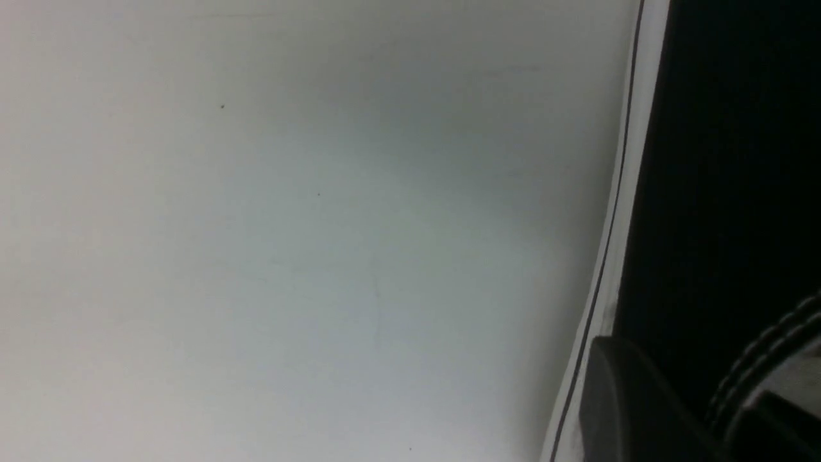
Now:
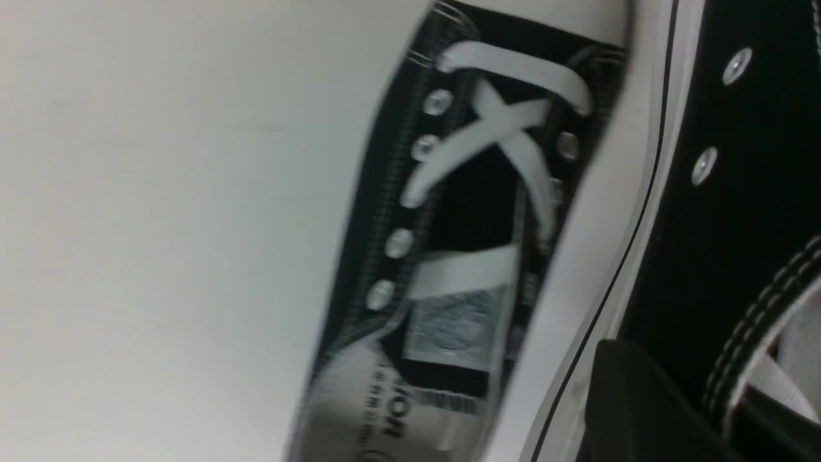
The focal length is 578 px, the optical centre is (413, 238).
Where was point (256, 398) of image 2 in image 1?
[435, 382]
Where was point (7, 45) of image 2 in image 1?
out of view
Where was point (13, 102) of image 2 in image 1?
out of view
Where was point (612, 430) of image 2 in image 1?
on the gripper
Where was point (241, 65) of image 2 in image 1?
out of view
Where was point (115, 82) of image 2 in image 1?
out of view
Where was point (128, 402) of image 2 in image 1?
[235, 382]
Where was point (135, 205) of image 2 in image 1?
[244, 73]
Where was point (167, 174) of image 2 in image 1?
[297, 24]
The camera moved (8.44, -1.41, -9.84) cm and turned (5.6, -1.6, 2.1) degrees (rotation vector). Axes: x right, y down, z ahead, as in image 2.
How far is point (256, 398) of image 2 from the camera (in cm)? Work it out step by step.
Same point in image 1: (435, 382)
Lens distortion: small
Without the rotation = (435, 382) rotated by (-5.6, 1.6, -2.1) degrees = (459, 443)
Disparity in x = 459 - 256 = 203 px
Pixels from centre = 459 - 413 = 46 px
Depth = (focal length * move right - pixels from centre * move ahead) / disparity = (578 * 8.44 - 46 * (-9.84)) / 203 = (4878.32 - (-452.64)) / 203 = 5330.96 / 203 = 26.3 cm
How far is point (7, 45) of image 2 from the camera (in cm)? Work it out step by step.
Same point in image 1: out of view, so can't triangulate
Estimated depth ≈ 28.2 cm
